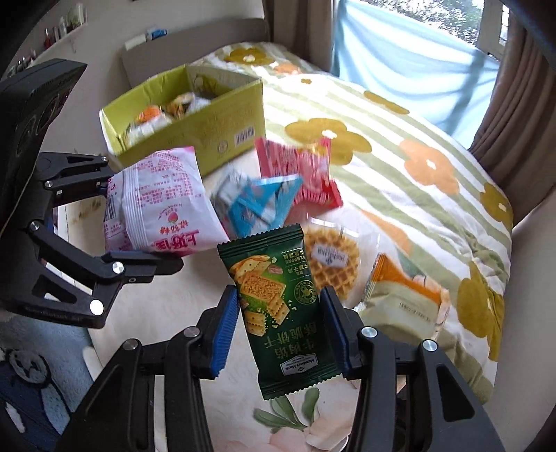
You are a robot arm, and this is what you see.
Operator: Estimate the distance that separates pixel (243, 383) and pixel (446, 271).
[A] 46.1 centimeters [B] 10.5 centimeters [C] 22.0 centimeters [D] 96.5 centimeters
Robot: A
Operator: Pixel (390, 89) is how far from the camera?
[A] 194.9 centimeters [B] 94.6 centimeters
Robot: B
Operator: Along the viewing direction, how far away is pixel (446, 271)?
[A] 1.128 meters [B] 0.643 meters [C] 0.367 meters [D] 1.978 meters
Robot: C
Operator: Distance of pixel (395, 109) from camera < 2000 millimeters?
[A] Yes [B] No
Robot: A
